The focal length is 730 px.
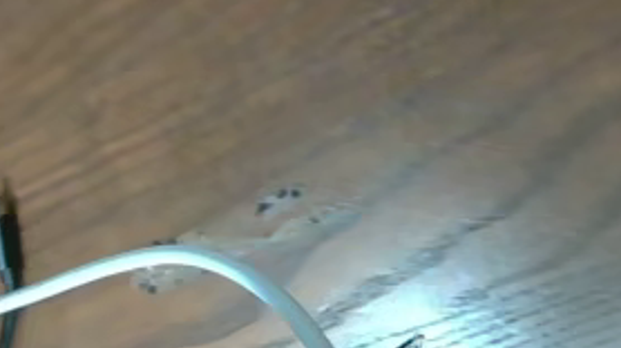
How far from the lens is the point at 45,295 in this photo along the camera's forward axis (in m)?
0.27

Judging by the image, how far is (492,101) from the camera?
0.666 feet

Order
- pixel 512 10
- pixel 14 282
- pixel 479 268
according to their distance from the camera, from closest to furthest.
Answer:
pixel 512 10
pixel 479 268
pixel 14 282

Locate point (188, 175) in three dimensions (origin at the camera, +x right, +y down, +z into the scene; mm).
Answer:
(-39, 0, 239)

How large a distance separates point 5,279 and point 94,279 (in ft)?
0.12

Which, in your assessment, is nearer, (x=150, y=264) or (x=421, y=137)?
(x=421, y=137)

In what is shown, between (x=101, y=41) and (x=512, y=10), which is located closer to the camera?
(x=512, y=10)

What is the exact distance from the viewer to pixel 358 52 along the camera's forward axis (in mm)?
211

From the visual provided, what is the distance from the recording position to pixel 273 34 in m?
0.22

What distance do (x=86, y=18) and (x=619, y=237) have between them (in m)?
0.18

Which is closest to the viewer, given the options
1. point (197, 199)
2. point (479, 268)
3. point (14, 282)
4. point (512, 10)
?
point (512, 10)

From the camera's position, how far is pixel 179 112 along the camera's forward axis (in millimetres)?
233

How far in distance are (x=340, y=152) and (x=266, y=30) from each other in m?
0.04

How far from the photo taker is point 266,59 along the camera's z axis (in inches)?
8.64

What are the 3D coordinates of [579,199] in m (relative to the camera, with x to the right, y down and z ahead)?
(0.077, 0.007, 0.203)

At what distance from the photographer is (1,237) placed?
10.43 inches

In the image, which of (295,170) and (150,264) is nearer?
(295,170)

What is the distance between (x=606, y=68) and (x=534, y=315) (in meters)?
0.08

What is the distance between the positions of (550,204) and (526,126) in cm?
2.4

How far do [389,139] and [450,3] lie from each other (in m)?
0.04

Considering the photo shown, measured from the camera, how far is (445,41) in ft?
0.66

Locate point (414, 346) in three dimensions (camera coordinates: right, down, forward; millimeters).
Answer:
(34, 56, 232)

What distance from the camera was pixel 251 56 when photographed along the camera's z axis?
0.22 meters
